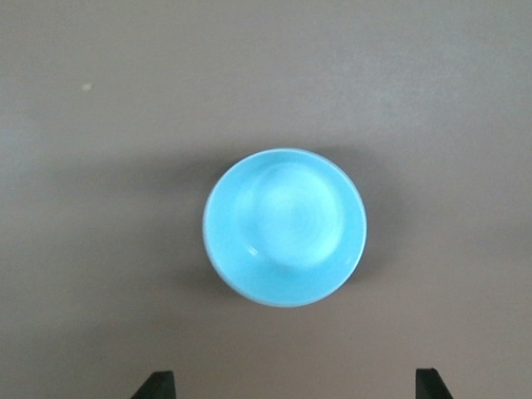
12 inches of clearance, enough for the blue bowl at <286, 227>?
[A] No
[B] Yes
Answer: [B] Yes
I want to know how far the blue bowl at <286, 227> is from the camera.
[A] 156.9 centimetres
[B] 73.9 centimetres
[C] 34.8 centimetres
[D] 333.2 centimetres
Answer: [C] 34.8 centimetres
